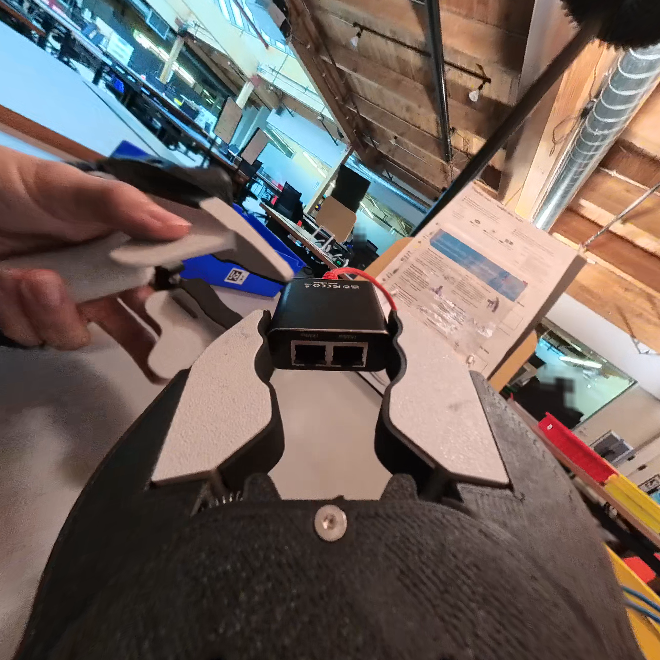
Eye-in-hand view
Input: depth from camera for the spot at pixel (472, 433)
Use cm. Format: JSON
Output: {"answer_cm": 7.0}
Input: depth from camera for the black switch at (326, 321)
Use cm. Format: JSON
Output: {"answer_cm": 11.7}
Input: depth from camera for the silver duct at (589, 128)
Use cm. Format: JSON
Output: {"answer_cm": 208.9}
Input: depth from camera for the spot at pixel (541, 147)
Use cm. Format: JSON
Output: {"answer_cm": 293.1}
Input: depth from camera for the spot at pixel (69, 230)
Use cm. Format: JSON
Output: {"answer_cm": 13.8}
